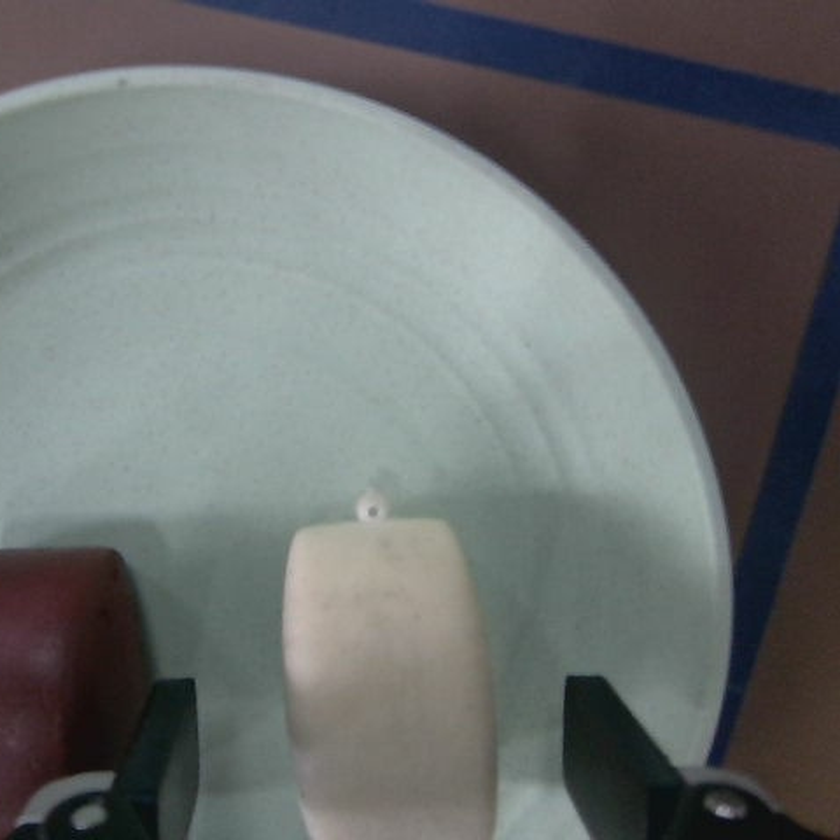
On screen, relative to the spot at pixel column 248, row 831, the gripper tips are higher.
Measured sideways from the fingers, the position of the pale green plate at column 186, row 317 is 4 cm left.
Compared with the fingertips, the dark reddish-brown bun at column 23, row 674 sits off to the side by 6 cm left.
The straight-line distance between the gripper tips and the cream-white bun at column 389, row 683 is 3 cm.
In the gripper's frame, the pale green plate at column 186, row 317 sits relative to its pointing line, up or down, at 8 cm up.
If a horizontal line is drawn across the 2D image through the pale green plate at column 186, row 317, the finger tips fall below it.
